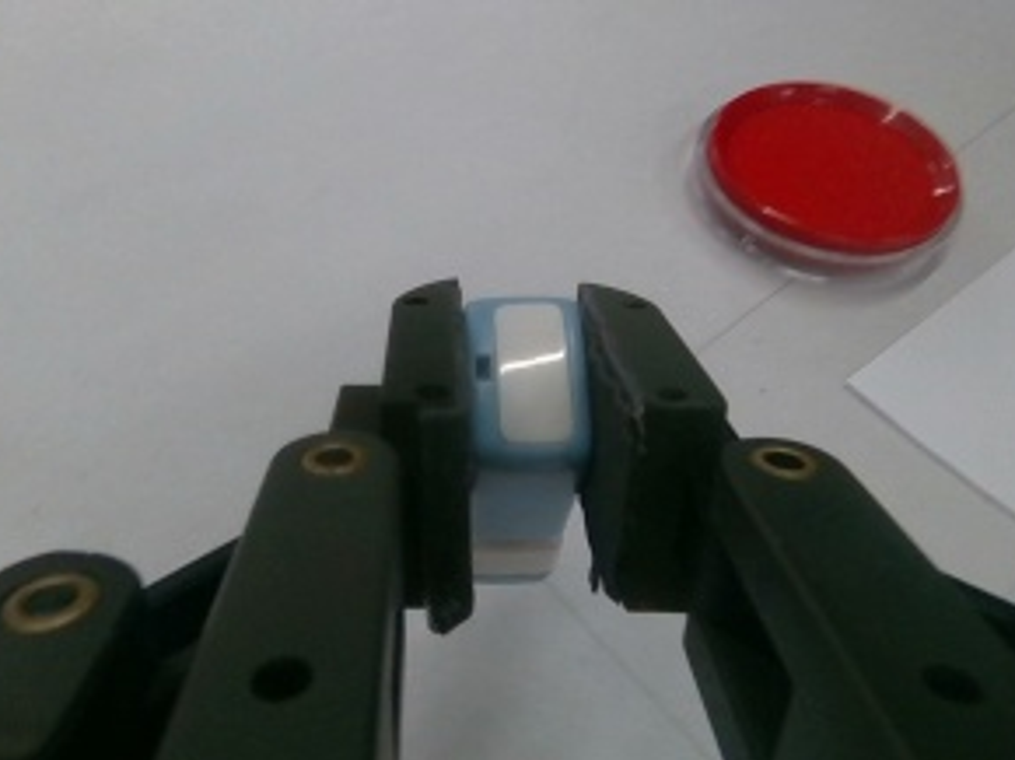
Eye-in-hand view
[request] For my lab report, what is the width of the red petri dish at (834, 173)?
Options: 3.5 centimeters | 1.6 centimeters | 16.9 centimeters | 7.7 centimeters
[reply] 7.7 centimeters
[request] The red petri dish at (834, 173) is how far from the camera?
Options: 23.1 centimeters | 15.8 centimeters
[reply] 23.1 centimeters
